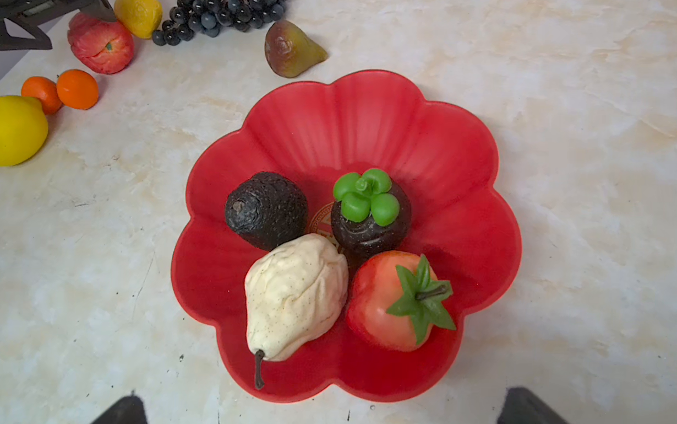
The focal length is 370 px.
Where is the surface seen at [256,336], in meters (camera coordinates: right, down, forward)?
(-0.050, 0.070, 0.225)

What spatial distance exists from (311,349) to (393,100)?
0.20 metres

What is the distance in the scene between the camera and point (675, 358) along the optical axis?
0.25 metres

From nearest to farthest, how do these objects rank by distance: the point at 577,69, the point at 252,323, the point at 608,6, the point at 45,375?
the point at 252,323 < the point at 45,375 < the point at 577,69 < the point at 608,6

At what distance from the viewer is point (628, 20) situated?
37.0 centimetres

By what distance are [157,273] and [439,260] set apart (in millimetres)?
249

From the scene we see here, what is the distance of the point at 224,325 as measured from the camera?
255 mm

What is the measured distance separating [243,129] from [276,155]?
0.122 feet

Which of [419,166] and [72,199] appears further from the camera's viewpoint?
[72,199]

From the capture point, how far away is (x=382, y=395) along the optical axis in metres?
0.22

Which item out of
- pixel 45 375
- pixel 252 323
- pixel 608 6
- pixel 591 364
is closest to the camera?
pixel 252 323

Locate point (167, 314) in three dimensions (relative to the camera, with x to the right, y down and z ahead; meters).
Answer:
(-0.149, 0.082, 0.317)

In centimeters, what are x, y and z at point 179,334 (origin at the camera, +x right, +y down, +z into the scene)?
(-13.4, 9.5, 30.7)

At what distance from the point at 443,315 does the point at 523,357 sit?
81 mm

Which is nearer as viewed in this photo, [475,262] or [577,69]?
[475,262]

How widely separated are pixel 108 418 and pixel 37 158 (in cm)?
47.6

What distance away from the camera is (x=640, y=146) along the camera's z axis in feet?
1.02

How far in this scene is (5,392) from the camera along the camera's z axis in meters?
0.31

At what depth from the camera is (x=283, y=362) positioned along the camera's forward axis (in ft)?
0.79

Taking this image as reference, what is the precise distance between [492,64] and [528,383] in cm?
27.4

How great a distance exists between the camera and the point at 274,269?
0.802ft

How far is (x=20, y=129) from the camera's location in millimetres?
401

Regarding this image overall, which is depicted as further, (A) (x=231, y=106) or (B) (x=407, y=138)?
(A) (x=231, y=106)
